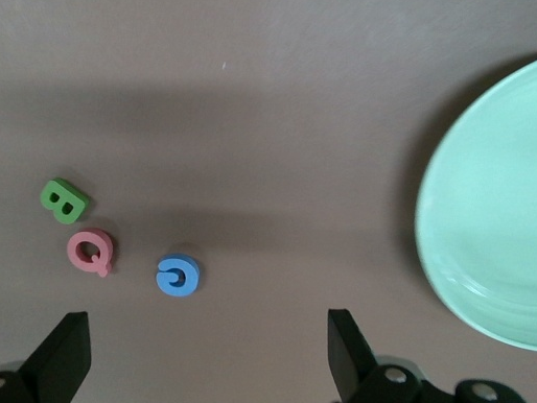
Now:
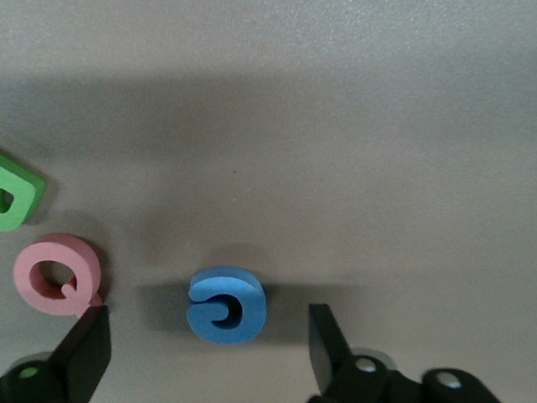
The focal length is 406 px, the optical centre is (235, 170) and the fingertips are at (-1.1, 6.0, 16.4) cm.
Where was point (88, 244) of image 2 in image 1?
[108, 235]
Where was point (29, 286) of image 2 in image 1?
[75, 254]
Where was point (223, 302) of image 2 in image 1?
[175, 272]
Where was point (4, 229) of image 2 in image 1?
[66, 222]
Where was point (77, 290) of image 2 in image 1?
[100, 259]
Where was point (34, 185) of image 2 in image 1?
[84, 202]
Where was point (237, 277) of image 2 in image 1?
[184, 259]
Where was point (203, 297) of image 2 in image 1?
[165, 268]
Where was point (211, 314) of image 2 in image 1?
[169, 278]
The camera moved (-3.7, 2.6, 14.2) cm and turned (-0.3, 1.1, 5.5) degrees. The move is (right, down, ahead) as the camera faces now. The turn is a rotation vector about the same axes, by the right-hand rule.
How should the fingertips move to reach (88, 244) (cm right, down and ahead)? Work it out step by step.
In image 1: (108, 235)
Lens distortion: small, but the point shifts too little to triangulate reliably
Depth by eye ≈ 16.0 cm
Right of the camera = (x - centre x) * depth / focal length = (88 - 235) * 16.0 / 406 = -5.8 cm
Down from the camera = (y - centre y) * depth / focal length = (244 - 170) * 16.0 / 406 = 2.9 cm
Offset = (right, down, depth) - fingertips = (-5.8, 2.9, 16.0) - (-1.1, 6.0, 16.4) = (-4.7, -3.1, -0.4) cm
Would closing now pinch that exact spot? no
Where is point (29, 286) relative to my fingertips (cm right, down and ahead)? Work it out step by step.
In image 1: (75, 254)
Lens distortion: small
With the camera's turn undone = (75, 254) rotated by (0.3, -1.1, -5.5) degrees = (75, 268)
Disparity in x = 75 - 29 = 46 px
Pixels from centre = 75 - 235 = -160 px
Depth = (focal length * move right - pixels from centre * move ahead) / disparity = (406 * (-3.7) - (-160) * 14.2) / 46 = (-1502.2 - (-2272)) / 46 = 769.8 / 46 = 16.7 cm
Right of the camera = (x - centre x) * depth / focal length = (29 - 235) * 16.7 / 406 = -8.5 cm
Down from the camera = (y - centre y) * depth / focal length = (286 - 170) * 16.7 / 406 = 4.8 cm
Offset = (right, down, depth) - fingertips = (-8.5, 4.8, 16.7) - (-1.1, 6.0, 16.4) = (-7.4, -1.2, 0.3) cm
Would closing now pinch that exact spot? no
